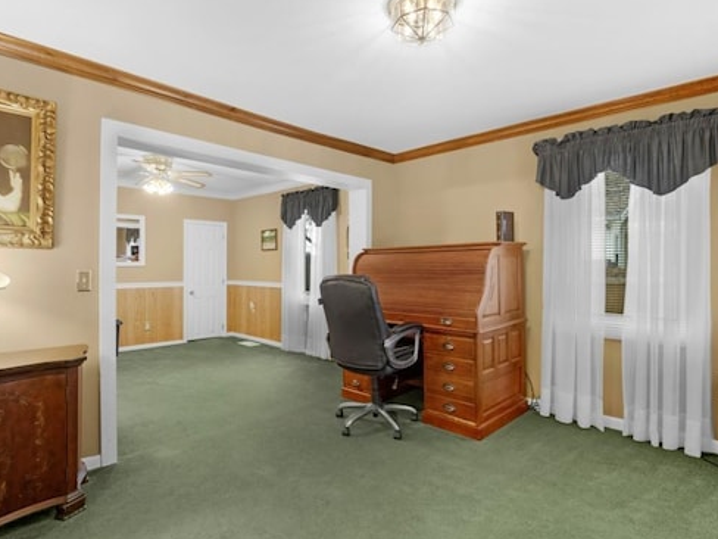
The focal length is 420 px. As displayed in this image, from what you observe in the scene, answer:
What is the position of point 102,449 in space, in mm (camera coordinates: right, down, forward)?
(-1577, 1104, 2430)

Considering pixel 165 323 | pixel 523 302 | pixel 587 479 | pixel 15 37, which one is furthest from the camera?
pixel 165 323

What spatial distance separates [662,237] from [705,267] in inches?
11.8

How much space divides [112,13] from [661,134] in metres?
3.45

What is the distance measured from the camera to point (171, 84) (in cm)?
274

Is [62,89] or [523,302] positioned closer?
[62,89]

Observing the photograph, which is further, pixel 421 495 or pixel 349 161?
pixel 349 161

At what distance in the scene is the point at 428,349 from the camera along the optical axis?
3.39 meters

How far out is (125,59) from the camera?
7.79 ft

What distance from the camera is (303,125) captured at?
3.65 metres

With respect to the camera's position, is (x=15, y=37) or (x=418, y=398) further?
(x=418, y=398)

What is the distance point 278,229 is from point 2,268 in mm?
4398

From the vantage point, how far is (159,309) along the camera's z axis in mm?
6244

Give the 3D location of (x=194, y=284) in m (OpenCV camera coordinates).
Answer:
(-2.73, 0.26, 6.70)

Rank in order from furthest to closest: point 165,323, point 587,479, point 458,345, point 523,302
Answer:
point 165,323, point 523,302, point 458,345, point 587,479

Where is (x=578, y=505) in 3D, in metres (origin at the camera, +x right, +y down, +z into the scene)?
(1.12, 1.22, 2.26)

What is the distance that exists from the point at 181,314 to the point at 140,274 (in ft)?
2.93

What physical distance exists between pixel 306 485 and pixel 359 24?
249cm

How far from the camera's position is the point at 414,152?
4547mm

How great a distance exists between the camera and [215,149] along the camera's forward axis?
3070 mm

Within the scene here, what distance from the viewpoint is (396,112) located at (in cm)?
342

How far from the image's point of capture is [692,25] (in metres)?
2.29

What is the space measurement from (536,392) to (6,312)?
3.87 metres
